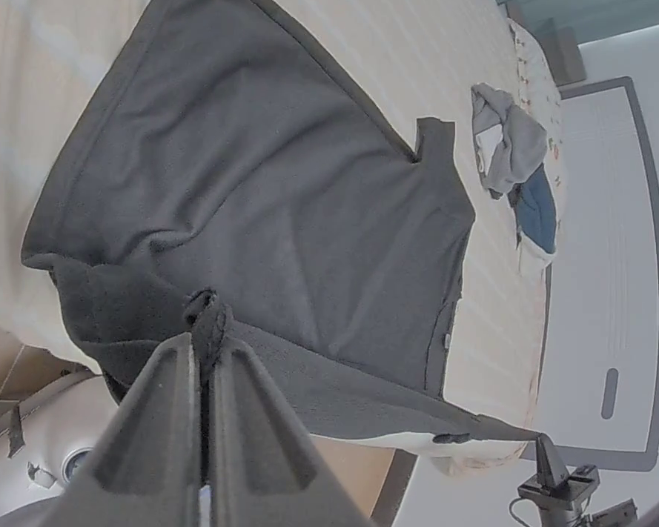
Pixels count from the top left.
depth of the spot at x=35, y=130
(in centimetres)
around 15.3cm
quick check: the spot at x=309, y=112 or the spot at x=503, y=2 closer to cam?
the spot at x=309, y=112
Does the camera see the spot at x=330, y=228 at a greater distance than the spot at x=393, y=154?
no
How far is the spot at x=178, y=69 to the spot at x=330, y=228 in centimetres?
around 19.7cm
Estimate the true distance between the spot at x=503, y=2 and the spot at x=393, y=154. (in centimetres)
around 180.9cm
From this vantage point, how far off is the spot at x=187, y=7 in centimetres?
around 21.8cm
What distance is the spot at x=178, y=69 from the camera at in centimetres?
around 21.7cm
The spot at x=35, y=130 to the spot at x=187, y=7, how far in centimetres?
around 14.5cm
